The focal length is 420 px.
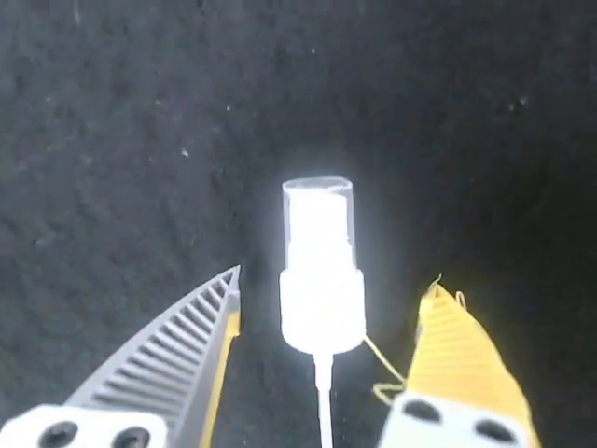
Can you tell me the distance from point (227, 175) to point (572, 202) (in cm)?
9.0

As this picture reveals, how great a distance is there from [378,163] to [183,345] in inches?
2.53

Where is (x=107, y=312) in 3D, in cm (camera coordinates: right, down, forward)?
(-5.4, 2.8, 12.7)

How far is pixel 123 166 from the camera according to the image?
0.368 ft

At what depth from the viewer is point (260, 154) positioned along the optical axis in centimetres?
10.9

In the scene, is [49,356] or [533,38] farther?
[49,356]

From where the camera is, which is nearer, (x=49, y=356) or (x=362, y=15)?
(x=362, y=15)

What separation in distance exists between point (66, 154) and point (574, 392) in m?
0.162

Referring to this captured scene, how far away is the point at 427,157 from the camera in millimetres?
108

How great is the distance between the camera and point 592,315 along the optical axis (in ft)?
0.395

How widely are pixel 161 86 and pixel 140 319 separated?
0.223 ft

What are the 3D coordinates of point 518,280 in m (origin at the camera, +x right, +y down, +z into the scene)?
(0.064, 0.017, 0.118)

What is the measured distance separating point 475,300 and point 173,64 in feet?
0.336

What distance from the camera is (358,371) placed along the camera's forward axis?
5.12 inches

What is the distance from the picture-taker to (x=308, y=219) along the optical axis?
0.100 m

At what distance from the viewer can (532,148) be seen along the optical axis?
106mm

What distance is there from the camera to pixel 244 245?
11.8cm

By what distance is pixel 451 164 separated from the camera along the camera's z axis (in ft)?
0.355

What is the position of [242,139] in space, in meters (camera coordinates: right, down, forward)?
(-0.012, -0.020, 0.108)

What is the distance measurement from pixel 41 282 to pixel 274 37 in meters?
0.095
